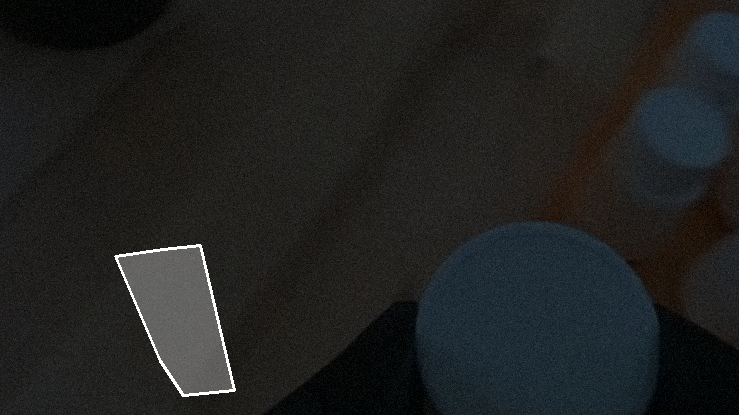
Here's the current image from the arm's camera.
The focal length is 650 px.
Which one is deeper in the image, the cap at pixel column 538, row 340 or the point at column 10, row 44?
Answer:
point at column 10, row 44
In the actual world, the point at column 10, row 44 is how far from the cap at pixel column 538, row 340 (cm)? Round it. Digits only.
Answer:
29
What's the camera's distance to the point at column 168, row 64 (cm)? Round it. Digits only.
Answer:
31
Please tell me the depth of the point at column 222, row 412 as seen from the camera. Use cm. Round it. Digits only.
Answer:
24
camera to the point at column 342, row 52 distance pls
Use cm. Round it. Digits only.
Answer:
33
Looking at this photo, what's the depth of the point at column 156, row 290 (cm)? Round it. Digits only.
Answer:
26
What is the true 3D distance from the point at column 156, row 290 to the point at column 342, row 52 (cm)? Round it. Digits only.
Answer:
15
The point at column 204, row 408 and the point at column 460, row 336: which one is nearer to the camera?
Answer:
point at column 460, row 336
